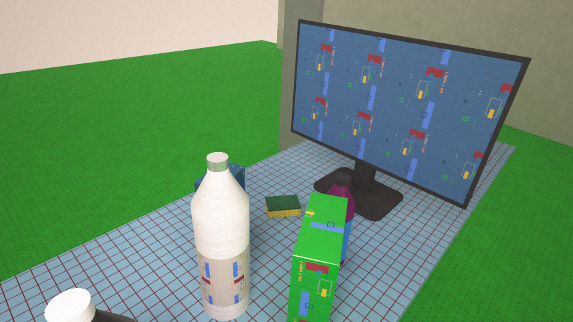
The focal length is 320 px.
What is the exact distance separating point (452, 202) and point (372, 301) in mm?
303

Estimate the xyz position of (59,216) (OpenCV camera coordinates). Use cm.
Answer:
(-120.9, 29.5, 169.5)

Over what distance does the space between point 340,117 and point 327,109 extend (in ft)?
0.15

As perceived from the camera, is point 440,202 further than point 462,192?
Yes

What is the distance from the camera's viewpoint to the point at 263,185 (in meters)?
0.93

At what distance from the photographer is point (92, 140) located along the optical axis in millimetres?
2439

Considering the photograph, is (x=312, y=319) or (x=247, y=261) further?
(x=247, y=261)

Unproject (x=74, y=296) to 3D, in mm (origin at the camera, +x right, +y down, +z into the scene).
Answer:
(-166, 106, 249)

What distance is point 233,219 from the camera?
457mm

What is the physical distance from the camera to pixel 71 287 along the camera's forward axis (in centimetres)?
60.8

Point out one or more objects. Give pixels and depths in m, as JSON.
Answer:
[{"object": "bottle", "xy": [222, 240], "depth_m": 0.468}, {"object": "sponge", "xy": [282, 206], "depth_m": 0.809}, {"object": "box", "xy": [316, 263], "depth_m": 0.425}, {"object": "monitor", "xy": [401, 110], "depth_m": 0.746}]

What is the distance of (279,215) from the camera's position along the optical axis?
0.81 metres

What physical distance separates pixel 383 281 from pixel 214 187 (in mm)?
426

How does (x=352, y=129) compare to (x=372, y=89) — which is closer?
(x=372, y=89)

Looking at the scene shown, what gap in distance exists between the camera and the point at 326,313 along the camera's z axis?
47.1 centimetres

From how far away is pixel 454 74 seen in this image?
64.3 cm

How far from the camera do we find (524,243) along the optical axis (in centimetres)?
171.0

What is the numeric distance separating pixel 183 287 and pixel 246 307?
134mm
